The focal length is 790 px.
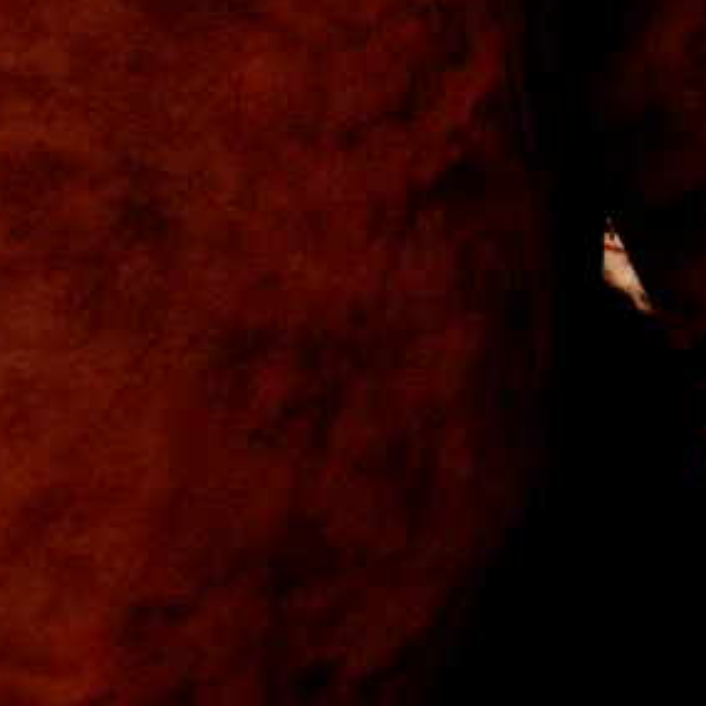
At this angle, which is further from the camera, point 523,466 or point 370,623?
point 523,466

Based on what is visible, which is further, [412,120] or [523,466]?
[523,466]

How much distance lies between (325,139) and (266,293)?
469mm

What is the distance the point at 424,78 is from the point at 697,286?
2.55m

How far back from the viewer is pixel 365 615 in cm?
320

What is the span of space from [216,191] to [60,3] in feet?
1.84

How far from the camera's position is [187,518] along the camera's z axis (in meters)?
2.21

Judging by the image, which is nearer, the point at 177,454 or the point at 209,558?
the point at 177,454

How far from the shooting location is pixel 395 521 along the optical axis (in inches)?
120

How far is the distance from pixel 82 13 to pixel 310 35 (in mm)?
576

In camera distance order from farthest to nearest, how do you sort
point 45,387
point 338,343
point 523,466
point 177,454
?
point 523,466 > point 338,343 > point 177,454 > point 45,387

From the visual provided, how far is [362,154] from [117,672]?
58.8 inches

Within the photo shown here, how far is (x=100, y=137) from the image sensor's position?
1.90 meters

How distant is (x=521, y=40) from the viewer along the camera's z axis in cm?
317

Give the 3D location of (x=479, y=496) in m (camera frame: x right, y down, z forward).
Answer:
(0.57, 0.60, 3.62)

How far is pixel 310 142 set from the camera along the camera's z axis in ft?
7.19

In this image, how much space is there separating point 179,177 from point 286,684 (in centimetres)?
181

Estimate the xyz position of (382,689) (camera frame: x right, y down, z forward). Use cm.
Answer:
(16, 138, 369)

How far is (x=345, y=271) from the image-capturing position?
2.44 m

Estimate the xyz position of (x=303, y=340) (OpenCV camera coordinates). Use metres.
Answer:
(-0.13, -0.05, 2.38)

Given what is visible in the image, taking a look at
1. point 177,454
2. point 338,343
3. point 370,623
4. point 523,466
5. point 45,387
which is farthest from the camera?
point 523,466

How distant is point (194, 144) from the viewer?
1.97 metres

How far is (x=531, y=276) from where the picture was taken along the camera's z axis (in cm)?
359
